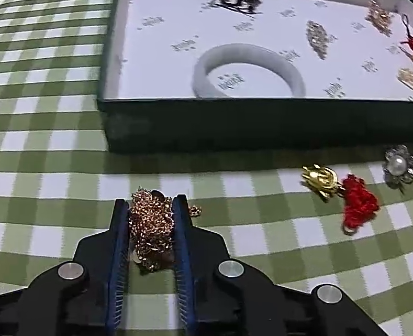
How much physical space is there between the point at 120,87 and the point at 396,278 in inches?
7.25

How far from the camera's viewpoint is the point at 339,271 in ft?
0.428

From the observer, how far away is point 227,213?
14.2cm

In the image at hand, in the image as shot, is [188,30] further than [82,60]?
Yes

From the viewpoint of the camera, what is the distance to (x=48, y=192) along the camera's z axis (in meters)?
0.137

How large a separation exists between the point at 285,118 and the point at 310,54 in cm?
11.1

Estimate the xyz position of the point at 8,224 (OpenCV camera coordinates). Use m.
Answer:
(-0.088, 0.028, 0.123)

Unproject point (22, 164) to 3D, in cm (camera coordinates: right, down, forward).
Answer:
(-9.2, 0.0, 14.3)

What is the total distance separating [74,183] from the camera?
0.465 ft

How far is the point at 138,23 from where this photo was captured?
229 millimetres

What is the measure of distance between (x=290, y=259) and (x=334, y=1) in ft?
0.968

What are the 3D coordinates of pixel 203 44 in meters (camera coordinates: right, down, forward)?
(-0.001, -0.087, 0.217)

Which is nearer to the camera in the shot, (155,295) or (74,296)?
(74,296)

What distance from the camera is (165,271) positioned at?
124 mm

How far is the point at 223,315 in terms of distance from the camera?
2.75 inches

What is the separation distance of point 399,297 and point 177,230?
4.44 inches

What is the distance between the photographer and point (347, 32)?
259mm

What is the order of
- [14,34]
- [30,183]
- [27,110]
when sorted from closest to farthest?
[30,183]
[27,110]
[14,34]

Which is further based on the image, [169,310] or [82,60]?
[82,60]

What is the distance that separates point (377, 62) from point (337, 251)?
179 millimetres

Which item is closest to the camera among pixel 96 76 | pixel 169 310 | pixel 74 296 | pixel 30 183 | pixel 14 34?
pixel 74 296

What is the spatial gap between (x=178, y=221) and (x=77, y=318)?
49 mm

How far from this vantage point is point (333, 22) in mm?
268
